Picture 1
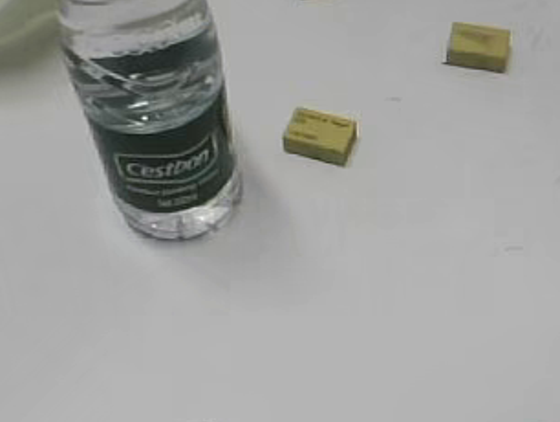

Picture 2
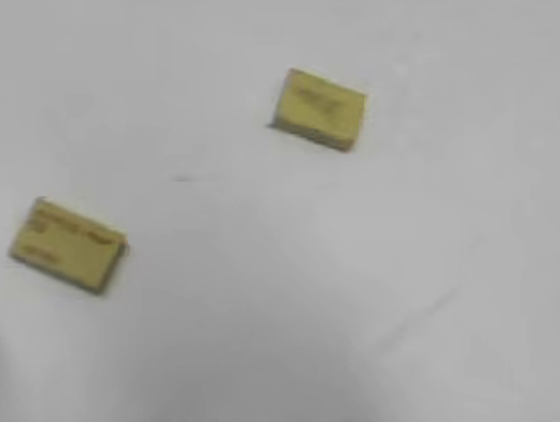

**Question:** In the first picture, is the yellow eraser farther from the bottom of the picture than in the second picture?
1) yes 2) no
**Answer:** 1

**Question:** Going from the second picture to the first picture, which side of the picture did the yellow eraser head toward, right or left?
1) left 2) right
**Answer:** 2

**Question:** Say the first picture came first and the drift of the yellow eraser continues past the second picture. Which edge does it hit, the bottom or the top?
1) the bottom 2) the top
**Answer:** 1

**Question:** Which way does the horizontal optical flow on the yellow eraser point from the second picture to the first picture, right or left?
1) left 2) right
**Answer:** 2

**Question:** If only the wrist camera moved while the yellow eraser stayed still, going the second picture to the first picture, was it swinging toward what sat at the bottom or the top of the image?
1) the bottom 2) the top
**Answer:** 1

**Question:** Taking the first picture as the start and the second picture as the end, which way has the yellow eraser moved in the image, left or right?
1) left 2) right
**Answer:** 1

